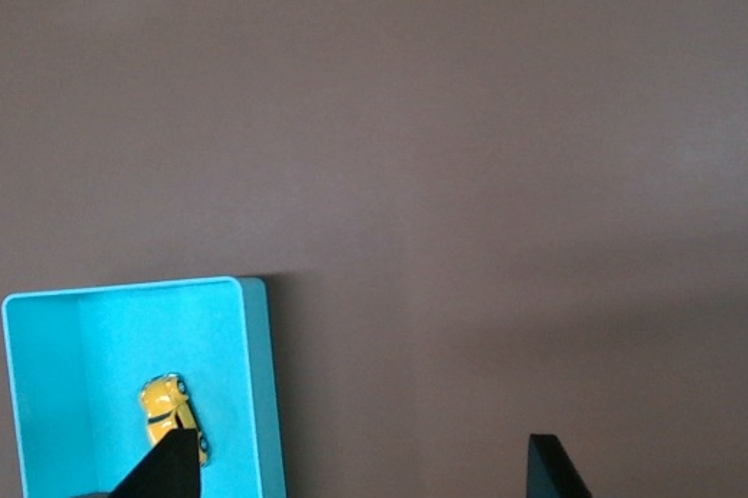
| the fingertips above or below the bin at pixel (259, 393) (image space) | below |
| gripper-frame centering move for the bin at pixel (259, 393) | 13.0 cm to the left / 11.0 cm down |
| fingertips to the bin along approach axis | 38.2 cm |
